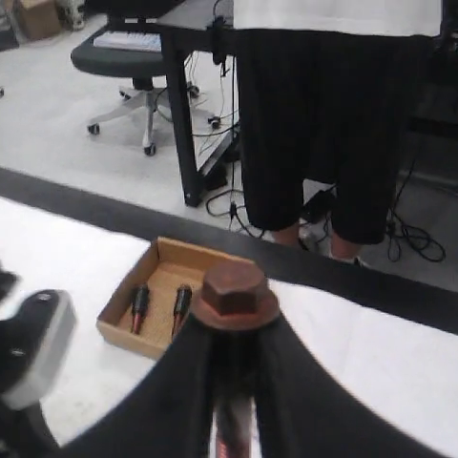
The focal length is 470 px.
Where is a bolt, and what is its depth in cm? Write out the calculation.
Location: (235, 286)
Edge pixels: (203, 290), (267, 285)
Span in the image = √((267 − 203)² + (290 − 285)²) = 64 px
Actual span ≈ 1.4 cm
Distance from the camera = focal length × actual span / span in the image = 470 × 1.4 / 64 = 10.3 cm
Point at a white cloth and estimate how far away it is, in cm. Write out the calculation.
Location: (389, 18)
Edge pixels: (234, 18), (441, 18)
Span in the image = 441 − 234 = 207 px
Actual span ≈ 38.9 cm
Distance from the camera = focal length × actual span / span in the image = 470 × 38.9 / 207 = 88.3 cm
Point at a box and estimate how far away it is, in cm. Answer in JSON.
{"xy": [171, 264], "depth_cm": 68.4}
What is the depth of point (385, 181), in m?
1.11
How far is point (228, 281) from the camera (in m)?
0.10
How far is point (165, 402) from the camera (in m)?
0.07
